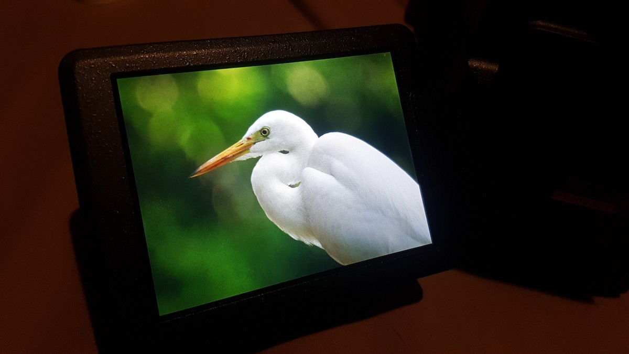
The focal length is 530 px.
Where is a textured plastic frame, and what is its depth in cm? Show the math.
Pixel: (122, 223)
Opposite edges: (78, 213), (440, 188)
Size in the image = √((440 − 78)² + (213 − 188)²) = 363 px
Real size ≈ 7.4 cm
Distance = focal length × real size / size in the image = 530 × 7.4 / 363 = 10.8 cm
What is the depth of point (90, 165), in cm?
10.1
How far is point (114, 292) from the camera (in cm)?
10.1
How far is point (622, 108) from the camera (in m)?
0.11
